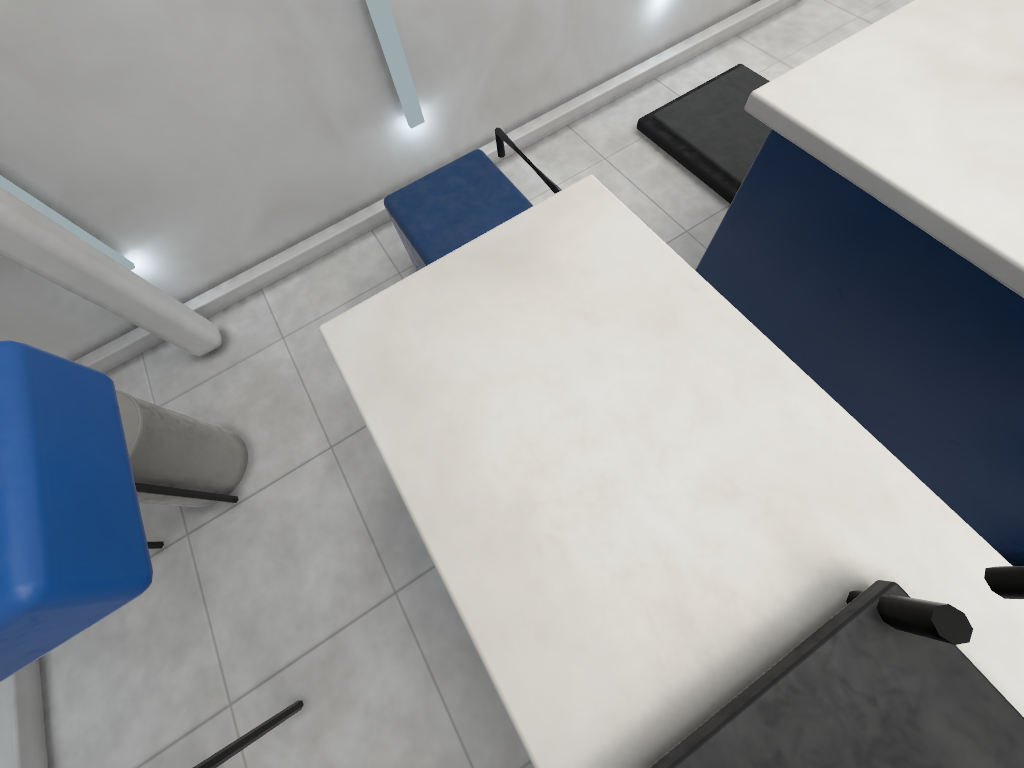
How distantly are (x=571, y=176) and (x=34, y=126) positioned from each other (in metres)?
1.914

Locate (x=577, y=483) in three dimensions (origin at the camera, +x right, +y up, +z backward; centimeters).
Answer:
(9.9, -15.1, -58.1)

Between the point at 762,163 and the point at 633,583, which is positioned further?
the point at 762,163

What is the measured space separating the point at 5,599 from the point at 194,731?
1202mm

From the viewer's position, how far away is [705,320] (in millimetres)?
663

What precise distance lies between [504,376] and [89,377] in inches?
29.73

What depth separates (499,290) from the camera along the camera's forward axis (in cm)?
72.6

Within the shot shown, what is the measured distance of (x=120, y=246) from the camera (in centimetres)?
147.7

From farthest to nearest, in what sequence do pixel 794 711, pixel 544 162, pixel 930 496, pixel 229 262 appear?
pixel 544 162 → pixel 229 262 → pixel 930 496 → pixel 794 711

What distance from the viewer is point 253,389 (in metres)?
1.653

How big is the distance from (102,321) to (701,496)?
2.350 metres

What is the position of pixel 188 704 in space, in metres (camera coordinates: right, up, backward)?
(-1.043, -1.033, -1.238)

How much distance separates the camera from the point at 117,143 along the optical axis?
1.255m

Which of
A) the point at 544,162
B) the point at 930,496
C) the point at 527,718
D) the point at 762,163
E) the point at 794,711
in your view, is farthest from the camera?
the point at 544,162

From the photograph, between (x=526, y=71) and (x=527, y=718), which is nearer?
(x=527, y=718)

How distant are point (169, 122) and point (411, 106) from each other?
0.836 m

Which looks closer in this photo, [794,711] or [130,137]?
[794,711]

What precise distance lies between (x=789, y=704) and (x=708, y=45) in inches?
117.57

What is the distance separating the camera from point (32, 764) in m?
1.178

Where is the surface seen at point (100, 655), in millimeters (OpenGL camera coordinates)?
(-1410, -930, -1316)

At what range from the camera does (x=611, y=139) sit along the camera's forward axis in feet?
6.616

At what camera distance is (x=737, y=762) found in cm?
41.0

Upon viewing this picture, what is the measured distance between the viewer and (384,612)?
1285 mm
